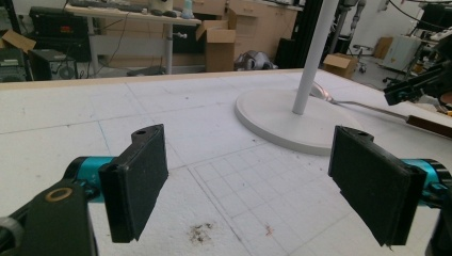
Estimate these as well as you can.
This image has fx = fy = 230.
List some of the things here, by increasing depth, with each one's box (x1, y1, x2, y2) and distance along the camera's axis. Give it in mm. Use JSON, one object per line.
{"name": "white desk", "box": [0, 70, 452, 256], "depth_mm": 225}
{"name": "white round stand", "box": [236, 90, 362, 156], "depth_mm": 363}
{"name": "metal spoon", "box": [310, 82, 452, 138], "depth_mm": 521}
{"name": "black computer tower", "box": [0, 48, 29, 83], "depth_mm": 1193}
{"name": "black computer tower", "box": [29, 49, 78, 81], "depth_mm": 1398}
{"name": "white desk", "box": [65, 4, 201, 75], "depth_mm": 1830}
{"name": "cardboard box", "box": [196, 10, 237, 73], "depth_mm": 2290}
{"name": "cardboard box", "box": [323, 53, 358, 79], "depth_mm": 2969}
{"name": "wooden cabinet", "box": [229, 0, 297, 59], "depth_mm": 3193}
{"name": "black computer tower", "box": [274, 38, 295, 69], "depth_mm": 3256}
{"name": "cardboard box", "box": [373, 37, 393, 59], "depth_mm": 4602}

